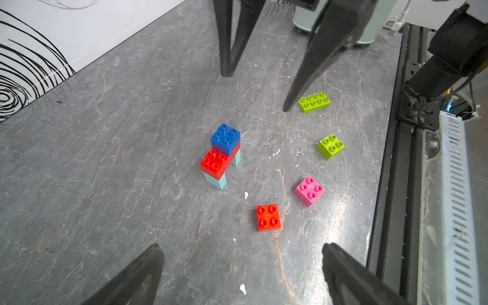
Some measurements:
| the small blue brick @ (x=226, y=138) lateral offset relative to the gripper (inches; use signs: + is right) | -0.9 |
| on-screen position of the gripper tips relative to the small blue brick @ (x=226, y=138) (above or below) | below |
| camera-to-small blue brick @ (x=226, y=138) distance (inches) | 9.3 |
